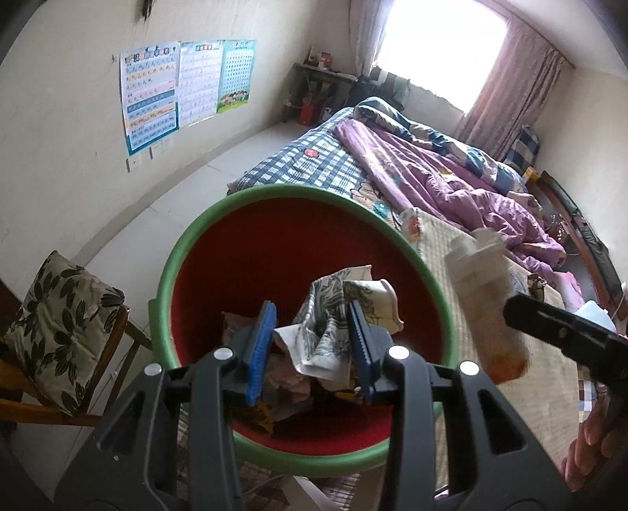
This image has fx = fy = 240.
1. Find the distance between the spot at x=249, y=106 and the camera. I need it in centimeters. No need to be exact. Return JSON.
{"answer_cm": 181}
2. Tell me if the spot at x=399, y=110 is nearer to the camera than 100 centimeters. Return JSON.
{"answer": false}
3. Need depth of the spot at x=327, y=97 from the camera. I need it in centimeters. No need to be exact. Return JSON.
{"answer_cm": 238}
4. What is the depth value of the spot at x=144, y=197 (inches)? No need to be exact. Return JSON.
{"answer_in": 48}
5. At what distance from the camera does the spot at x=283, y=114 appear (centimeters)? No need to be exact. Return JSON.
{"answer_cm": 249}
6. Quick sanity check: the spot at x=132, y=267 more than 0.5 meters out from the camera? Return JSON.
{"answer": true}
